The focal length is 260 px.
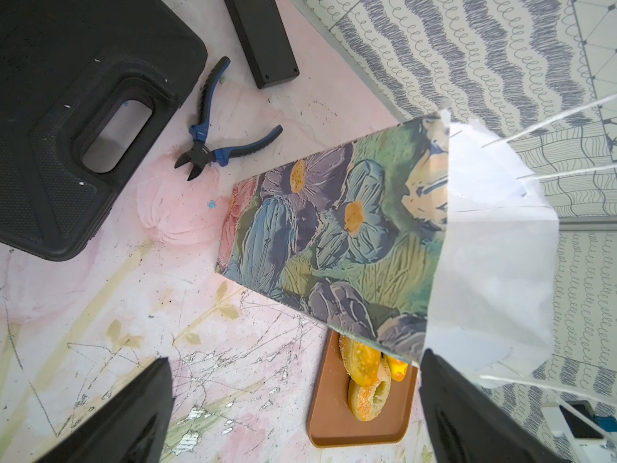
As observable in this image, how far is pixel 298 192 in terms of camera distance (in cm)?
20.8

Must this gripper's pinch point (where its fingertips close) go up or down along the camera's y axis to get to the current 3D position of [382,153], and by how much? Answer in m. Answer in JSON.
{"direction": "up", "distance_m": 0.090}

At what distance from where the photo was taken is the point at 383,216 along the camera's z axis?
0.140 m

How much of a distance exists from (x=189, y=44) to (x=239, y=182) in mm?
140

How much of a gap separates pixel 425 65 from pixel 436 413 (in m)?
0.522

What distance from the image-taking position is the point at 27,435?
221mm

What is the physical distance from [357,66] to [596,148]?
1.575ft

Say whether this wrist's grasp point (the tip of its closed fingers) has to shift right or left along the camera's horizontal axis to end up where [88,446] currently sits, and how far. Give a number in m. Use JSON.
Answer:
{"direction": "left", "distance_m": 0.047}

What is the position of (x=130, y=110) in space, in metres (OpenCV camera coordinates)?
(-0.189, -0.120, 0.264)

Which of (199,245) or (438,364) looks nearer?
(438,364)

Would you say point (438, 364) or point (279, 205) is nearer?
point (438, 364)

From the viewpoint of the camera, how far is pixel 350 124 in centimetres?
46.3

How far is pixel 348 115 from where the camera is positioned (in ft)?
1.515

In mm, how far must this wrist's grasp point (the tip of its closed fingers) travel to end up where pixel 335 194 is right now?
107

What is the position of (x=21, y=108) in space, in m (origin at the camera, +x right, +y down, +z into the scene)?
(-0.206, -0.082, 0.175)

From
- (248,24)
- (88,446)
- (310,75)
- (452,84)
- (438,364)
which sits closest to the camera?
(88,446)

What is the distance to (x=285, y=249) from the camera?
206mm

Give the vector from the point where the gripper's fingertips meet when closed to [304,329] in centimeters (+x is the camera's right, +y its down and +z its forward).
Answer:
(-0.3, 9.2, 30.6)

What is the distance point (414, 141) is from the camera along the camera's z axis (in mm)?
133

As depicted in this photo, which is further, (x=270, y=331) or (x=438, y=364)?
(x=270, y=331)

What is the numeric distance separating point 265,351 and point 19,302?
0.849ft

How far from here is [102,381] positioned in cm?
25.3

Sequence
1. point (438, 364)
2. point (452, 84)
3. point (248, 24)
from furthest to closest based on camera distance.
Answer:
point (452, 84)
point (248, 24)
point (438, 364)

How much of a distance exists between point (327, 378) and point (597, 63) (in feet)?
1.937

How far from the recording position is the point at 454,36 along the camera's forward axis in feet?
1.326

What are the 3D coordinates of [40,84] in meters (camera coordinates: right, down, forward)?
(-0.198, -0.102, 0.181)

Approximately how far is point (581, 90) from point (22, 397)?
793mm
